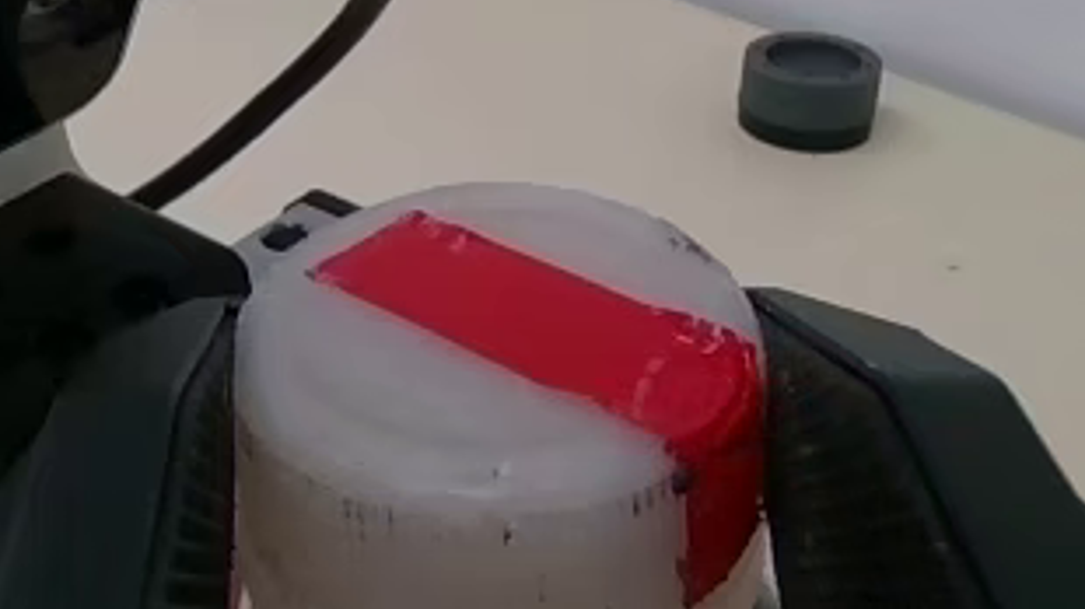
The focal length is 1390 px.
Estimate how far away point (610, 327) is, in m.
0.097
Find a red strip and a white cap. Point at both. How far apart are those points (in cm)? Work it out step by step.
Red strip: pixel (680, 376), depth ≈ 9.2 cm
White cap: pixel (498, 544), depth ≈ 8.5 cm
Offset across the image ≈ 1.6 cm
Depth offset = 9.2 - 8.5 = 0.7 cm
Total distance = sqrt(offset across the image^2 + depth offset^2) = sqrt(1.6^2 + 0.7^2) = 1.7 cm
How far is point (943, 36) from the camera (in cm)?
62.2
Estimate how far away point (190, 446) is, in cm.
7.8
